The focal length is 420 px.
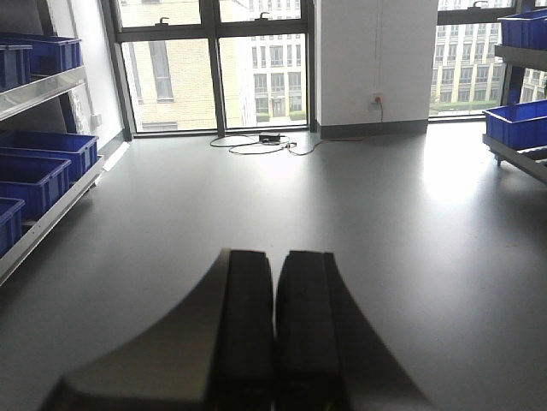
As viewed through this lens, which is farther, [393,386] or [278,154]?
[278,154]

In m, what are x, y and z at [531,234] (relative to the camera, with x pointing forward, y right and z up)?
(1.904, 1.205, -0.216)

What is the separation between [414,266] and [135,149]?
2.637 m

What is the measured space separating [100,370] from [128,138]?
397.8 centimetres

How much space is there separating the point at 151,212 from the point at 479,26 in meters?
2.943

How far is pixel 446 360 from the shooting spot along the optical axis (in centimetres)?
127.7

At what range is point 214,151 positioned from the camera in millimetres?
3387

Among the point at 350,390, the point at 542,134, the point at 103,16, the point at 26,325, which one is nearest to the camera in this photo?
the point at 350,390

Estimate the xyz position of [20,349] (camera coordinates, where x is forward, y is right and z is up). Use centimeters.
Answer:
(146.1, -83.2, -56.3)

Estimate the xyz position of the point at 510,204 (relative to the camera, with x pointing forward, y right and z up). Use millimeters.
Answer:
(2182, 1274, -94)

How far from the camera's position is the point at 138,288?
1.741 m

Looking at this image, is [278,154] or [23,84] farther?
[278,154]

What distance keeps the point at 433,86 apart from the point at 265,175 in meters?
1.786

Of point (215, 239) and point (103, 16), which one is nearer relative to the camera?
point (215, 239)

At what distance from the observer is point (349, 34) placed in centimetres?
325.7

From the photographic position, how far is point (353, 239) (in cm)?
197.4

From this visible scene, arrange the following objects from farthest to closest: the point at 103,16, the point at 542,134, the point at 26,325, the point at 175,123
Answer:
the point at 175,123 > the point at 103,16 > the point at 542,134 > the point at 26,325

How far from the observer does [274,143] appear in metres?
3.497

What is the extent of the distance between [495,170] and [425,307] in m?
1.483

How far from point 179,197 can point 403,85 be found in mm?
2000

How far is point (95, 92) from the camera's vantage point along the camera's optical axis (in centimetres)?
324.3

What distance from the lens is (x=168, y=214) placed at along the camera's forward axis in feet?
7.794

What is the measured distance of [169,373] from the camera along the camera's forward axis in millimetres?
68
